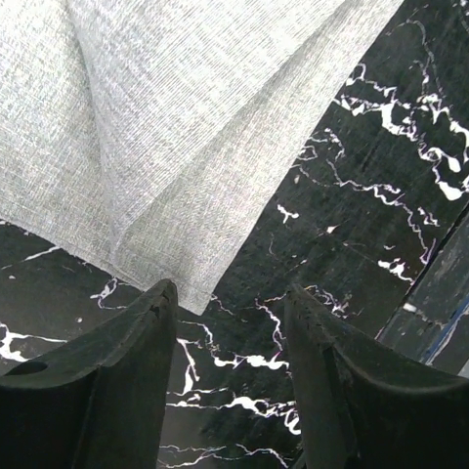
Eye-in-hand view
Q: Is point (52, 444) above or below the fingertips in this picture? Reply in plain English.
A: Point (52, 444) appears below the fingertips in the picture.
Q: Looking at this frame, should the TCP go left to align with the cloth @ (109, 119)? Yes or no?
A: yes
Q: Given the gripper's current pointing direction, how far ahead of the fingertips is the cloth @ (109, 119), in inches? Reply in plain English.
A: The approach depth from the fingertips to the cloth @ (109, 119) is about 1.8in.
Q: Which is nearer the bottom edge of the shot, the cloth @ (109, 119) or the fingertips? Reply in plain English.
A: The fingertips are nearer the bottom of the shot than the cloth @ (109, 119).
